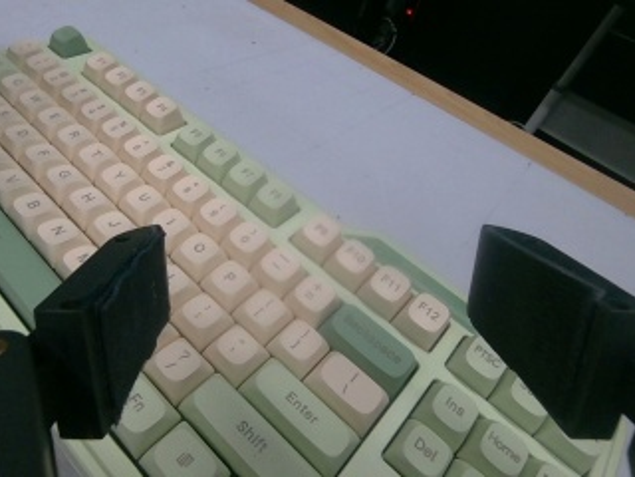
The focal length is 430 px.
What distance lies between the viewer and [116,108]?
0.23 metres

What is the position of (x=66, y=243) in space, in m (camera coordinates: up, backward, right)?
(-0.002, -0.162, -0.099)

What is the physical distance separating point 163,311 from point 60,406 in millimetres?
32

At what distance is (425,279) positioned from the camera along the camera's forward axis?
0.20 m

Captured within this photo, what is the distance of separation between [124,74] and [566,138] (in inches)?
61.70

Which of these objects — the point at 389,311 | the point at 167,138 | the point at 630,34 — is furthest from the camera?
the point at 630,34

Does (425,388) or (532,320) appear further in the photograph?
(425,388)

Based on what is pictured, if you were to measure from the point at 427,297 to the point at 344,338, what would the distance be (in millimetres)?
41

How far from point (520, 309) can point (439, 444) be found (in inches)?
3.02

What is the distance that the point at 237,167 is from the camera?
207mm

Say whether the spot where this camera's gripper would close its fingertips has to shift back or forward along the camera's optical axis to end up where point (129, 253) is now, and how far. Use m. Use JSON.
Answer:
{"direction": "back", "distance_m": 0.031}

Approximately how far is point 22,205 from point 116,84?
98 millimetres

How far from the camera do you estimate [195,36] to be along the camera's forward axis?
380mm

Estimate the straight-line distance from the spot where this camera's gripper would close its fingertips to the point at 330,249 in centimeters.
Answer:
7.7

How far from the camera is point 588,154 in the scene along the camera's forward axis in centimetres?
146.2

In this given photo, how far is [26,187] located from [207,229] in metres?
0.08

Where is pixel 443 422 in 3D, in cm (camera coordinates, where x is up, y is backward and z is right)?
(-6.2, -14.9, 4.3)

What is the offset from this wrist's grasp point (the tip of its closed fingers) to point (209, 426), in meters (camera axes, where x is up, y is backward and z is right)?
(-0.050, -0.019, -0.034)

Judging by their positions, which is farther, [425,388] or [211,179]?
[211,179]

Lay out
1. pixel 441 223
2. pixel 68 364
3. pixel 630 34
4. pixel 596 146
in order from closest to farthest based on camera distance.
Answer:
pixel 68 364
pixel 441 223
pixel 630 34
pixel 596 146

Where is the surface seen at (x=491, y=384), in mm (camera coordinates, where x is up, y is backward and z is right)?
(-54, -164, 64)

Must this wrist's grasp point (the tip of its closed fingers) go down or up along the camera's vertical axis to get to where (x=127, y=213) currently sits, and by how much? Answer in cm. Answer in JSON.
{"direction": "up", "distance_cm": 2.0}

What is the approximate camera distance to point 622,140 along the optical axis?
1399mm

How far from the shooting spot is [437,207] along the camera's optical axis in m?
0.29

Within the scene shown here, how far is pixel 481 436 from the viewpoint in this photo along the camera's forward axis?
5.90 inches

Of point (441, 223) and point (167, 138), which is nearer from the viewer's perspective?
point (167, 138)

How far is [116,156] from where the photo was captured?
207mm
